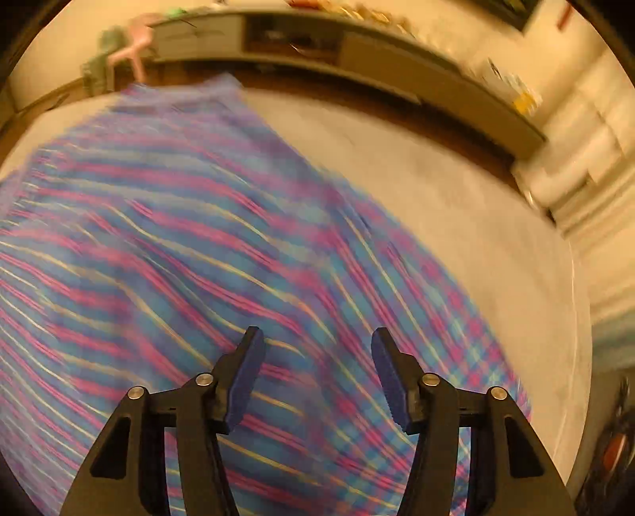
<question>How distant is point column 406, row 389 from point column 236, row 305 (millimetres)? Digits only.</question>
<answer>92</answer>
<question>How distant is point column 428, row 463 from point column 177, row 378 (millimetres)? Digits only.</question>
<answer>108</answer>
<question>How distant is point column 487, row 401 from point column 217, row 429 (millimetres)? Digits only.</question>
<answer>90</answer>
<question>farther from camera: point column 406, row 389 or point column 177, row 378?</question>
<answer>point column 177, row 378</answer>
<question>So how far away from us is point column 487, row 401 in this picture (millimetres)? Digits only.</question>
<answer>60</answer>
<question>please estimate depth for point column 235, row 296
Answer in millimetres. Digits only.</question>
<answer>125</answer>
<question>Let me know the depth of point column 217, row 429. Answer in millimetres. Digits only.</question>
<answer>59</answer>
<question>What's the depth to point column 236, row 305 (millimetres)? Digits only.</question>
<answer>123</answer>
